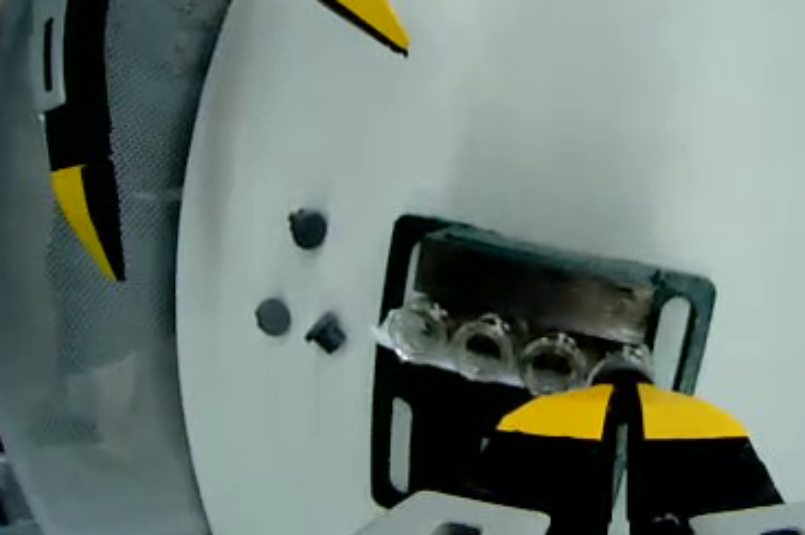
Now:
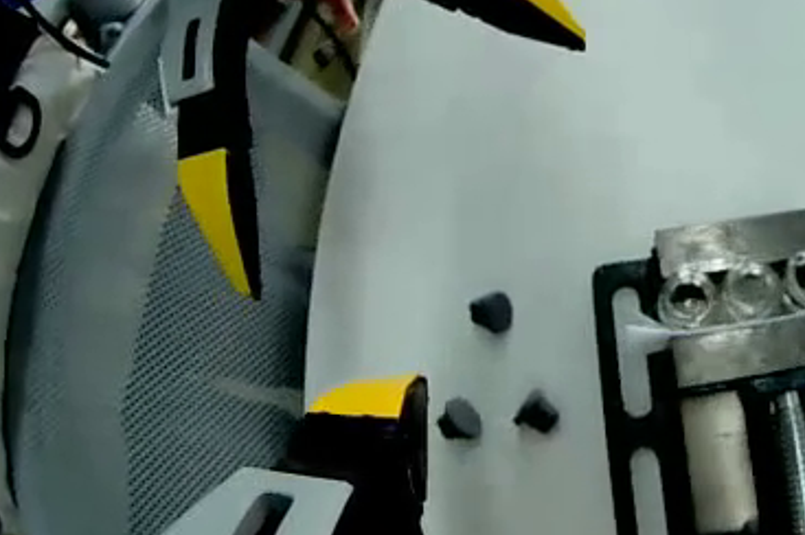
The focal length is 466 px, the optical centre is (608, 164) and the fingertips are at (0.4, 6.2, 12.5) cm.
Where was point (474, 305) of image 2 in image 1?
[296, 218]
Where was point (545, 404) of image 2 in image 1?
[333, 330]
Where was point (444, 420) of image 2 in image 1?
[258, 313]
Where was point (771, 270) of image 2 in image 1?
[509, 341]
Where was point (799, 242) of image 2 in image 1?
[567, 316]
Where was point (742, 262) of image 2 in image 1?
[484, 316]
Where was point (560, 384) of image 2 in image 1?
[350, 313]
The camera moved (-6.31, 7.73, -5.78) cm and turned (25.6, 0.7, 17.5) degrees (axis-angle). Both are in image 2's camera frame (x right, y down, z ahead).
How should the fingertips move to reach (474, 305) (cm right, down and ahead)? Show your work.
Match in image 1: (296, 218)
Lens distortion: too large to triangulate
Estimated depth: about 19.7 cm
Right of the camera: about -6.0 cm
Down from the camera: about 6.4 cm
From the fingertips = (right, down, depth) - fingertips = (-6.0, 6.4, 19.7) - (0.4, 6.2, 12.5) = (-6.4, 0.2, 7.2) cm
Between the fingers? no
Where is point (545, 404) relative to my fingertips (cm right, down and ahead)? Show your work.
Match in image 1: (333, 330)
Lens distortion: too large to triangulate
Estimated depth: about 17.5 cm
Right of the camera: about -2.6 cm
Down from the camera: about 10.0 cm
From the fingertips = (right, down, depth) - fingertips = (-2.6, 10.0, 17.5) - (0.4, 6.2, 12.5) = (-3.0, 3.8, 5.0) cm
Between the fingers? no
